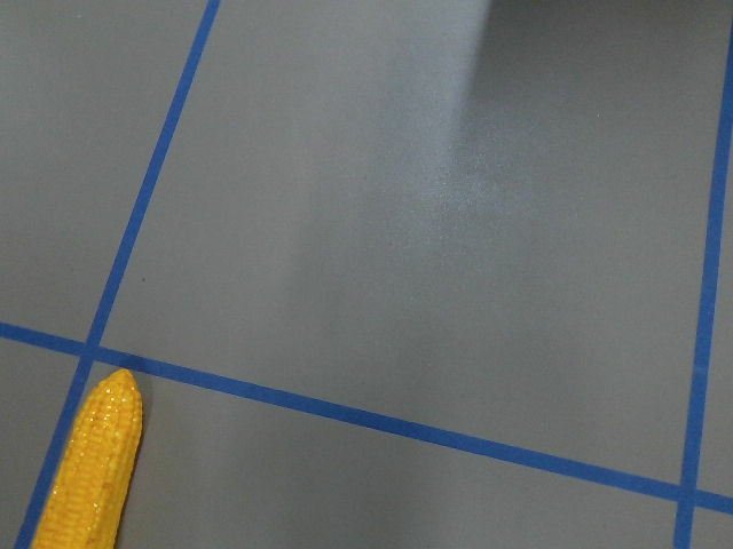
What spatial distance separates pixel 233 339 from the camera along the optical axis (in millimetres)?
364

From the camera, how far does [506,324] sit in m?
0.357

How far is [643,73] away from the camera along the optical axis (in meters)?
0.390

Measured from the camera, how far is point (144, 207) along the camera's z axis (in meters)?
0.388

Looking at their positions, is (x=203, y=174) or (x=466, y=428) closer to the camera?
(x=466, y=428)

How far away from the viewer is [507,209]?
373mm

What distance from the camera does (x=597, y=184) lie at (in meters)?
0.374

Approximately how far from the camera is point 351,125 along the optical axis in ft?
1.291

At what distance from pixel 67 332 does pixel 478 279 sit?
290 millimetres

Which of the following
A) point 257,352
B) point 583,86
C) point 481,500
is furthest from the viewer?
point 583,86

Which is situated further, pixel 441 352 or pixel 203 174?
pixel 203 174

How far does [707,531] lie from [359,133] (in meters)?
0.348

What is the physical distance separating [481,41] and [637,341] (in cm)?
24.6

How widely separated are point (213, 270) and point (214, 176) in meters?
0.071

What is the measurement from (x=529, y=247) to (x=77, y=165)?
33.9cm

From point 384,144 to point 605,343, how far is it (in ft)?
0.678

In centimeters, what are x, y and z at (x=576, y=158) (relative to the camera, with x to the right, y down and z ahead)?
(15.1, -8.2, 37.9)

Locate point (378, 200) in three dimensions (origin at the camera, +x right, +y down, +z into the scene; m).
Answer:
(0.008, -0.052, 0.380)

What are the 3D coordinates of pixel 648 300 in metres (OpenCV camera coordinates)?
(0.190, 0.019, 0.355)

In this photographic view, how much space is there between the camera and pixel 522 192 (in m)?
0.375

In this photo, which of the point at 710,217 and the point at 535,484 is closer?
the point at 535,484

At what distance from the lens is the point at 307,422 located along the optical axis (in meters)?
0.350

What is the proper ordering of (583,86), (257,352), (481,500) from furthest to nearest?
(583,86) > (257,352) > (481,500)
